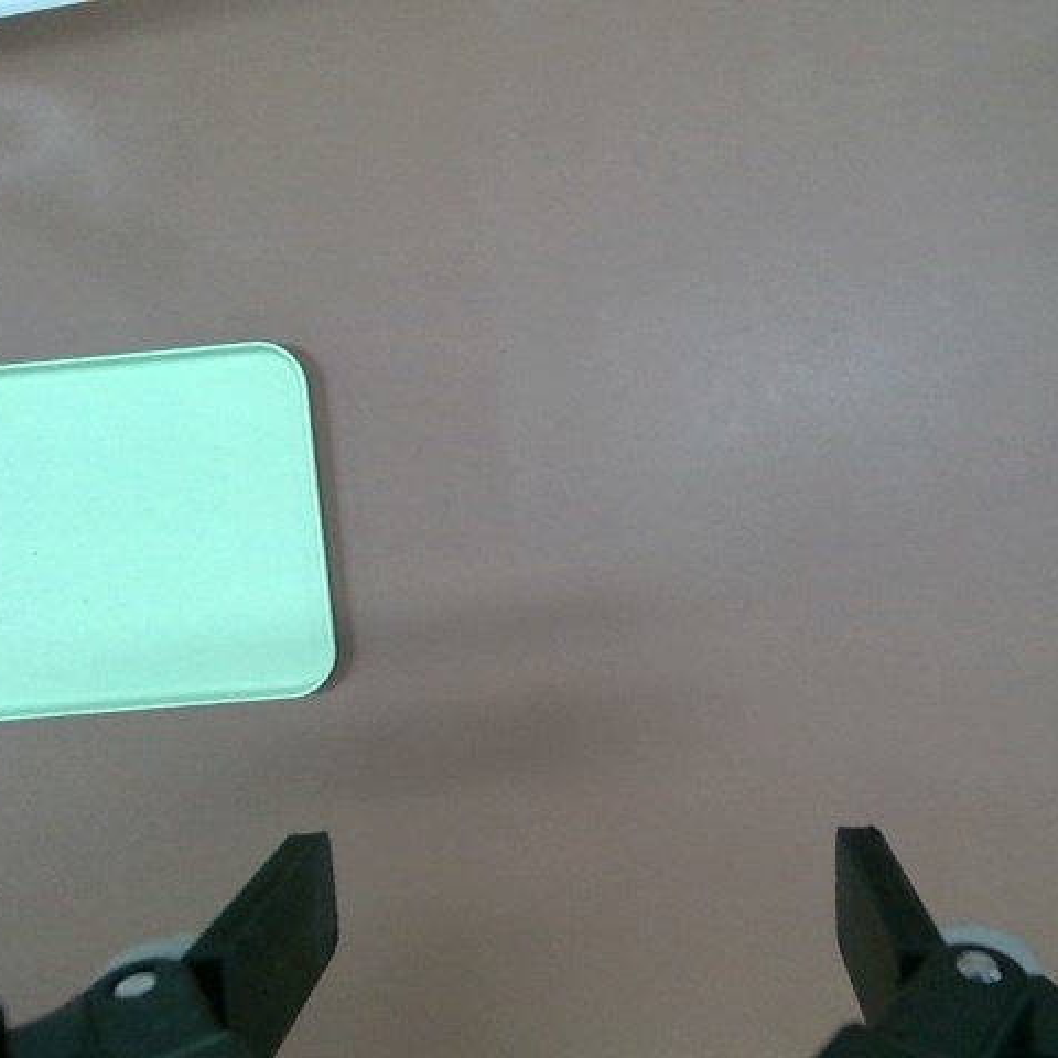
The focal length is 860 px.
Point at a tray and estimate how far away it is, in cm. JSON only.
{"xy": [131, 560], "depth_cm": 63.9}
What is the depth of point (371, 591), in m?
0.641
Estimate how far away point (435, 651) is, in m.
0.643
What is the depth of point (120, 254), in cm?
62.7
